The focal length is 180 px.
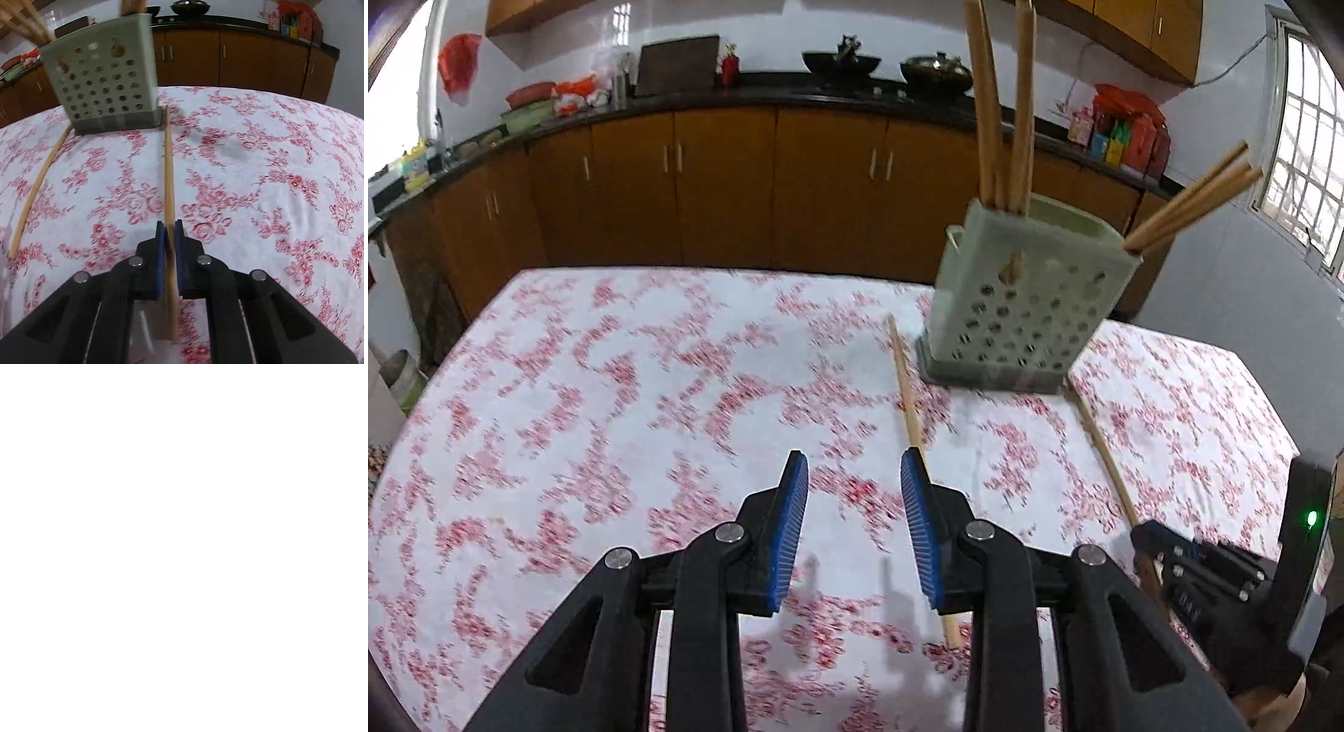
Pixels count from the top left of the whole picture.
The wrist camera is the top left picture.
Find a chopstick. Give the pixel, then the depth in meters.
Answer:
[168,168], 0.167 meters

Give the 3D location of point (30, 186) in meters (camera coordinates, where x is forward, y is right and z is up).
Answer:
(0.163, -0.189, -0.005)

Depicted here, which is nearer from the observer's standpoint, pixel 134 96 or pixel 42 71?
pixel 134 96

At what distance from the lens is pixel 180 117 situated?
23.4 centimetres

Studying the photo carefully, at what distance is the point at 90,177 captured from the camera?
167 millimetres

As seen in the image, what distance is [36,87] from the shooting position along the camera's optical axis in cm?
102.7

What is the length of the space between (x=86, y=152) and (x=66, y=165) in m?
0.03

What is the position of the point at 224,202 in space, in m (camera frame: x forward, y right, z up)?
(0.146, 0.036, -0.017)

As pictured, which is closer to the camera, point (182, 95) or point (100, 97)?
point (100, 97)

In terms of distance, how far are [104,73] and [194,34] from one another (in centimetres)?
119.0

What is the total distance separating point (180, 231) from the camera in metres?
0.10

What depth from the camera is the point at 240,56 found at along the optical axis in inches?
40.49

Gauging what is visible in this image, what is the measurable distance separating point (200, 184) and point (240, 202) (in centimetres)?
3.9

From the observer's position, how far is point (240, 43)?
94.4 cm

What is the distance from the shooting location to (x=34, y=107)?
117.6cm

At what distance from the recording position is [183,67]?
3.666ft

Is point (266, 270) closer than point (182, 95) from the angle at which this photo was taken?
Yes

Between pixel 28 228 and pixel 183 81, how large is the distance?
53.95 inches

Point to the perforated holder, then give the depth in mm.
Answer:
[104, 90], 174 mm
